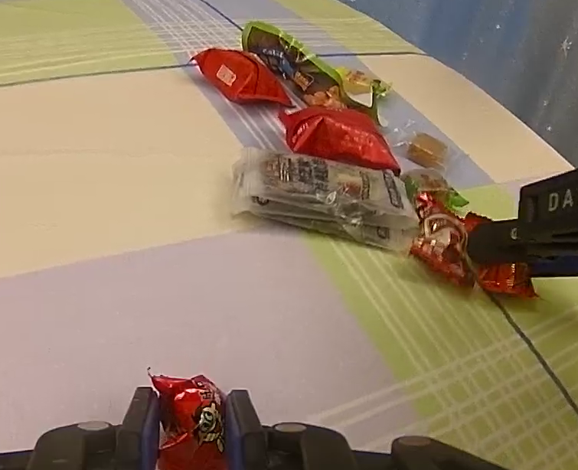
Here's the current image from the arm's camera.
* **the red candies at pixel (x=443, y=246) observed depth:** 0.252 m.
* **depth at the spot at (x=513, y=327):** 0.244 m.
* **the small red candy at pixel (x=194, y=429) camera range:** 0.132 m.
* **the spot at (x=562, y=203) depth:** 0.172 m.
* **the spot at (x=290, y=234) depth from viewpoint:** 0.261 m.
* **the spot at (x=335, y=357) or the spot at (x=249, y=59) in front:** The spot at (x=335, y=357).
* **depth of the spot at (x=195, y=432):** 0.133 m.
